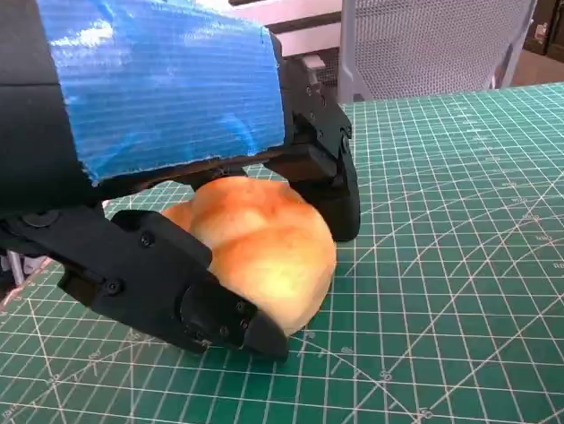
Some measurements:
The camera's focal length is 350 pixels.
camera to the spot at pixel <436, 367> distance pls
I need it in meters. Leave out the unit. 0.116
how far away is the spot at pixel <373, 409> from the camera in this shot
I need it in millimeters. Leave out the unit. 108
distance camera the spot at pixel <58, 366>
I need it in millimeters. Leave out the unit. 140
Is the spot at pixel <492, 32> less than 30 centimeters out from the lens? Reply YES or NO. NO
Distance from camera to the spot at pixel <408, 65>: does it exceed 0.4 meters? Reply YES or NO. YES
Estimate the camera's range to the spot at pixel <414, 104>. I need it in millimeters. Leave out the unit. 309
